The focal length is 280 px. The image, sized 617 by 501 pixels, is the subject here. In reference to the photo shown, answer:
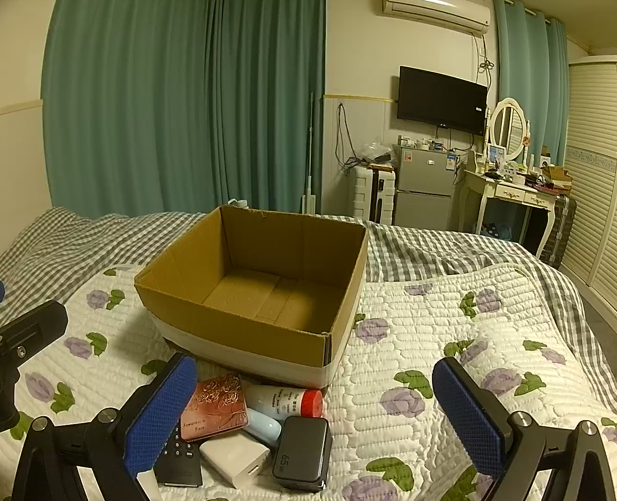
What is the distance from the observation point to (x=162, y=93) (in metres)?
1.37

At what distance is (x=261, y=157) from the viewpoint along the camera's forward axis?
221.5 cm

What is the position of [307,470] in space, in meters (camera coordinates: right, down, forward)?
(-0.002, 0.175, 0.177)

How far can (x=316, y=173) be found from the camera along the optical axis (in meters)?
2.22

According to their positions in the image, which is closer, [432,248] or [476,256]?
[476,256]

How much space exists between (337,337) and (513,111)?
2448 mm

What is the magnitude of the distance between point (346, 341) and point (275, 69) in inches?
88.07

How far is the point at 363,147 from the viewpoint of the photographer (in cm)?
184.8

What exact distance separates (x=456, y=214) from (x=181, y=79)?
7.490ft

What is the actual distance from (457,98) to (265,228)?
211.5 centimetres

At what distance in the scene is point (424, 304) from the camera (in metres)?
0.38

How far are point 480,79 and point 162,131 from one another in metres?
2.35

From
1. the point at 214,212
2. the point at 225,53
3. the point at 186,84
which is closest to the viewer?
the point at 214,212

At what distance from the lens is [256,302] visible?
0.39 m

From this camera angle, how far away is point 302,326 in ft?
1.14

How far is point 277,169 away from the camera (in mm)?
2228

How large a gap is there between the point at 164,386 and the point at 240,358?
0.19 meters

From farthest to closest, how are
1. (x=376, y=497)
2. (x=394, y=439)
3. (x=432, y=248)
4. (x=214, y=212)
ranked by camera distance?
(x=432, y=248) → (x=214, y=212) → (x=394, y=439) → (x=376, y=497)

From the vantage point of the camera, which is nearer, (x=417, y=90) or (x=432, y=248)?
(x=432, y=248)

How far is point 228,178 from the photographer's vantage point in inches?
90.49

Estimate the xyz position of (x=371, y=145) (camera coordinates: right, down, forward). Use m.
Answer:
(0.409, -0.704, 1.764)

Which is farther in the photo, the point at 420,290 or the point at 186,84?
the point at 186,84

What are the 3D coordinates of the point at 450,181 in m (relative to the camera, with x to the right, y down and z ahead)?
(0.964, -0.491, 1.724)
